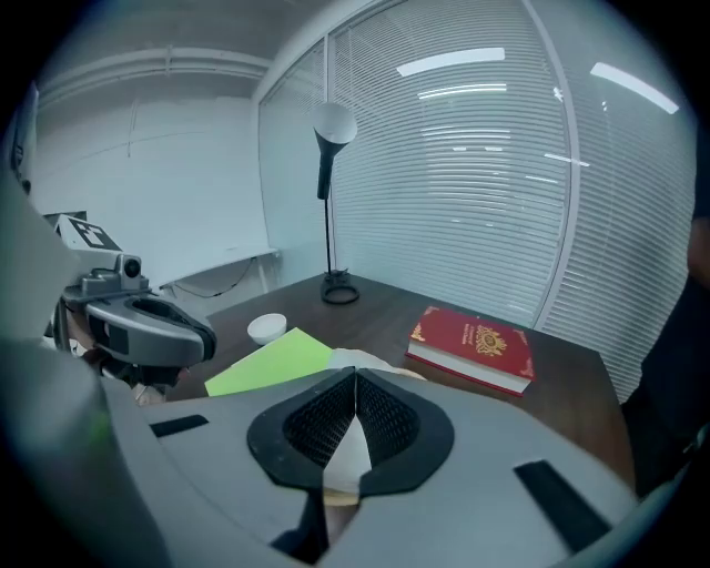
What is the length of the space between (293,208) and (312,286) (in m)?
0.79

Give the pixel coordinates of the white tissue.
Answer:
(346,454)

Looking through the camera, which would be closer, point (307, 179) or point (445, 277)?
point (445, 277)

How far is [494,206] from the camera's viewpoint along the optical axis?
433mm

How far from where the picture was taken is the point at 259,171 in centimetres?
137.1

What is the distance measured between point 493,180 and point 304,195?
1.06 meters

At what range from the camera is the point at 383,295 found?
24.93 inches

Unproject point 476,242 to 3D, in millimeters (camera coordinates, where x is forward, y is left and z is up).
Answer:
(510, -426, 150)

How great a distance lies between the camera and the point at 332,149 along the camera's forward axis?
417mm

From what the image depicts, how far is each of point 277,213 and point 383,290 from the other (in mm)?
1237

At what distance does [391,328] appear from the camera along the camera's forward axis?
45.0 cm

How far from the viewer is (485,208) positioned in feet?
1.49

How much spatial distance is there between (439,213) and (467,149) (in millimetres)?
254

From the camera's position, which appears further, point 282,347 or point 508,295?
point 508,295

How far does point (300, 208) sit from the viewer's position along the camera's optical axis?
1.12 metres

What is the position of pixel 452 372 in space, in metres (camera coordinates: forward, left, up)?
(0.296, -0.198, -0.180)

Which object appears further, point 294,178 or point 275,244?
point 275,244

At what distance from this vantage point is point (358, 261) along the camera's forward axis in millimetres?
903
